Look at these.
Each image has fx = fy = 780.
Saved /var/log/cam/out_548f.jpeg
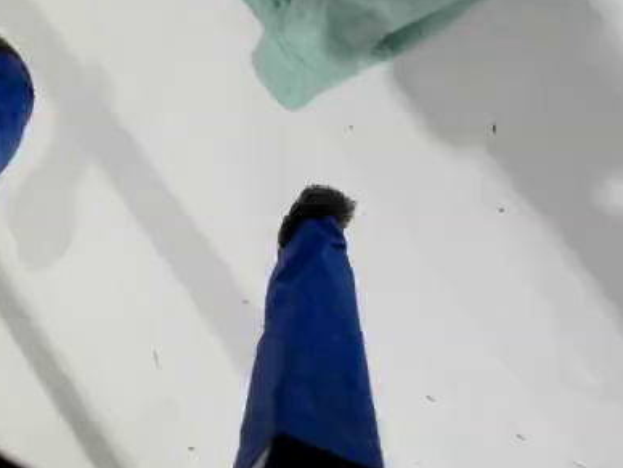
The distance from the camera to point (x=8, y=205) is 416 mm.
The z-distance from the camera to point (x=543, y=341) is 269 mm.
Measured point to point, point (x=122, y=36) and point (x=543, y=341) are 209 mm apart.
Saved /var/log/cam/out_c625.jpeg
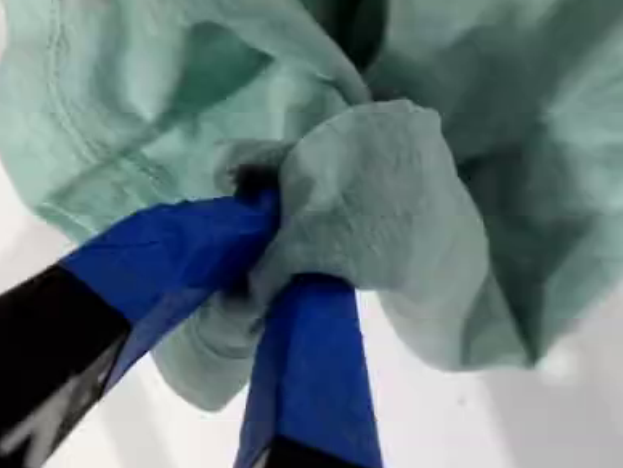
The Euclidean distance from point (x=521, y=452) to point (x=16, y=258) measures 250 mm.
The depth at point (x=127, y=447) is 362 mm.
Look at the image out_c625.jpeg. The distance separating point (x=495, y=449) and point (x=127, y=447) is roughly 177 mm.
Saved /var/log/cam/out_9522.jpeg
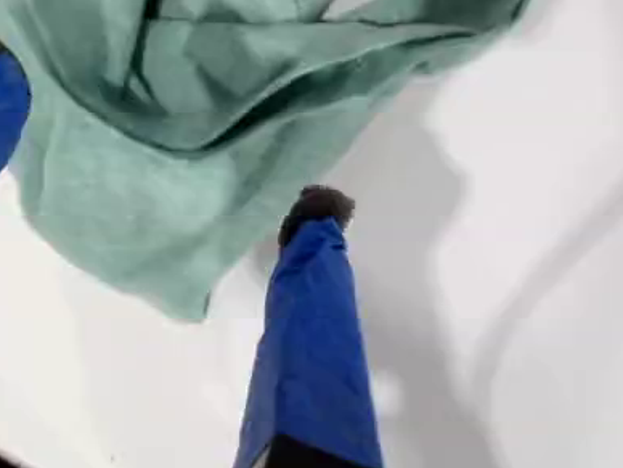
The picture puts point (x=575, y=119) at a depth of 250 mm.
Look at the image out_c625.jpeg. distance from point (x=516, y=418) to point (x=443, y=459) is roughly 33 mm
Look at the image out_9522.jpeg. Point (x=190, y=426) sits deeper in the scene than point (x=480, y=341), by 61 mm.
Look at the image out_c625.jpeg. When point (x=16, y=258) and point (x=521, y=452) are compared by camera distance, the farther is point (x=16, y=258).
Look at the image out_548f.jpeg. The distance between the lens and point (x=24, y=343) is 451 mm.
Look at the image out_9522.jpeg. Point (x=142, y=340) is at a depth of 338 mm.
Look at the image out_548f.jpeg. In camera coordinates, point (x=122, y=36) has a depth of 334 mm.
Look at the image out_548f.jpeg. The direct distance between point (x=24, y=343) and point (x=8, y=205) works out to 87 mm.
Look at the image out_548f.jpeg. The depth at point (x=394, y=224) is 288 mm.
